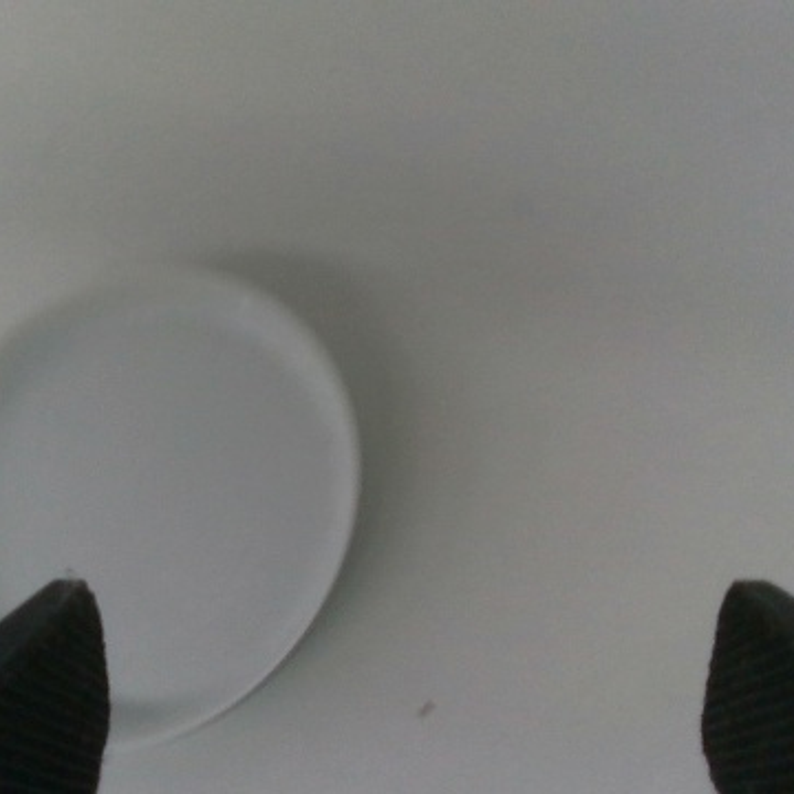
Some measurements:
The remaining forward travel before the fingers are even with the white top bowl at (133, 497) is 28.4 cm.
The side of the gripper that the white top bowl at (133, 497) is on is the left.
